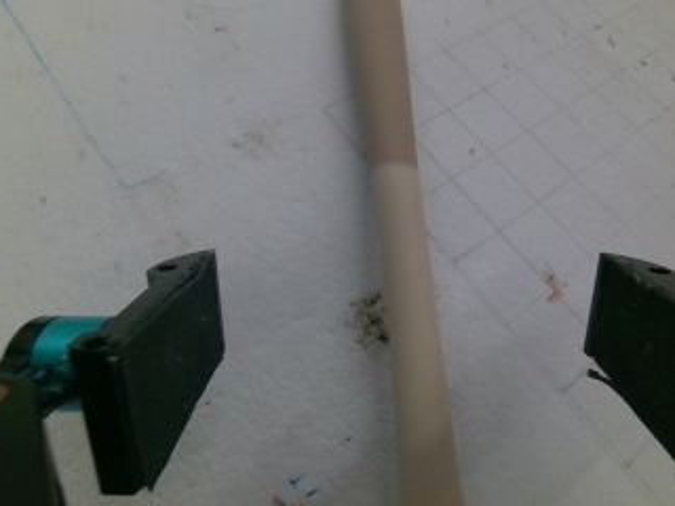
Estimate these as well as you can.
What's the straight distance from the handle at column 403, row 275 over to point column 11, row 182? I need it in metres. 0.121
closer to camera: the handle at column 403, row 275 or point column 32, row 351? point column 32, row 351
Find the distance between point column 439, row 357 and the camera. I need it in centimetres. 12.3
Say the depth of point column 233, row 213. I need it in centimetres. 14.2
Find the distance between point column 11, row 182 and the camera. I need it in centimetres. 14.2
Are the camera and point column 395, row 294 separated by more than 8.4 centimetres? yes
